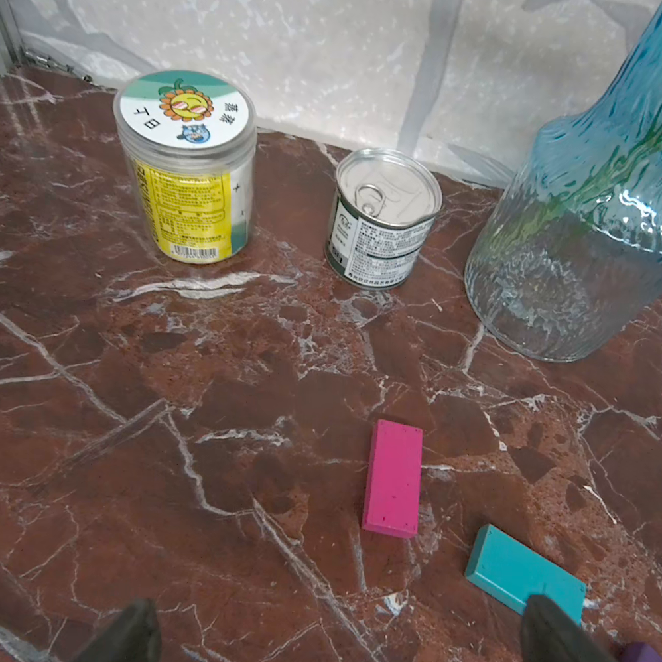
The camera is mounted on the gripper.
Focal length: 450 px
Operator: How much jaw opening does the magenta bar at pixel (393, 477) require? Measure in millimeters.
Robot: ~31 millimeters
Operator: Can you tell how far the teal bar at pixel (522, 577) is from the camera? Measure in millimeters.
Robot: ~243 millimeters
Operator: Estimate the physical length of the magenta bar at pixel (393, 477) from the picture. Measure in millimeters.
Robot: ~62 millimeters
